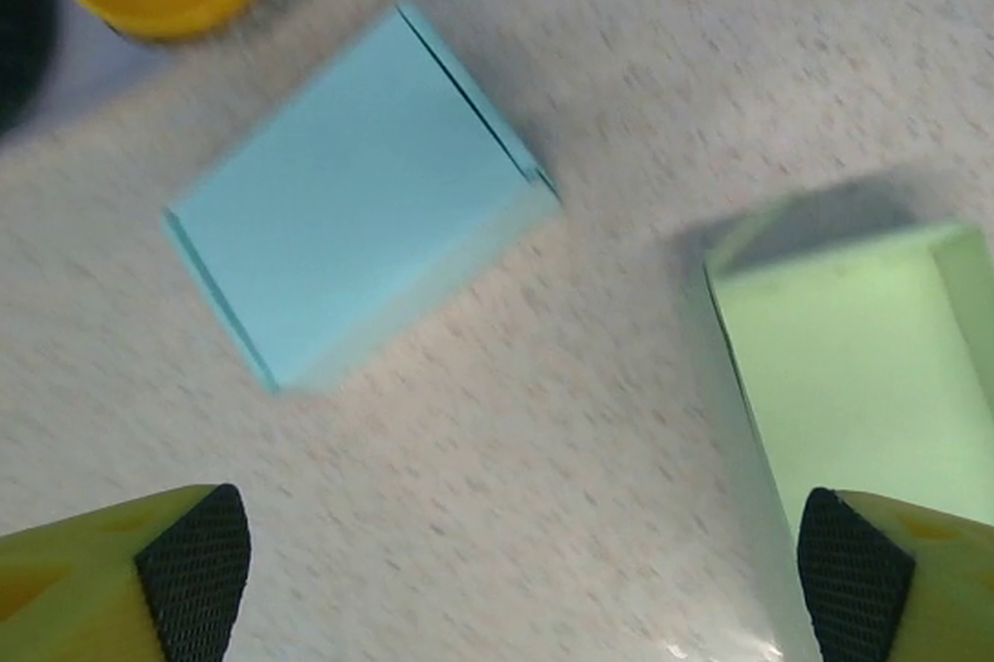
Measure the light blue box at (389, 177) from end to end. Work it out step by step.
Actual span: about 15.4 cm
Edge pixels: (216, 313), (488, 100)
Span in pixels = sqrt((488 - 216)^2 + (313 - 100)^2) = 345 px
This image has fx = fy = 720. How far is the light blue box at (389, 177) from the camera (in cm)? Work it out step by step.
Distance = focal length * actual span / span in pixels = 720 * 15.4 / 345 = 32.1 cm
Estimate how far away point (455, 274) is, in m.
0.322
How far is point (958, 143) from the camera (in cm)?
29.0
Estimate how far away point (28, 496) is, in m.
0.388
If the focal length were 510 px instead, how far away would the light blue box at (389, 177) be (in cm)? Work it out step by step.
Distance = focal length * actual span / span in pixels = 510 * 15.4 / 345 = 22.8 cm
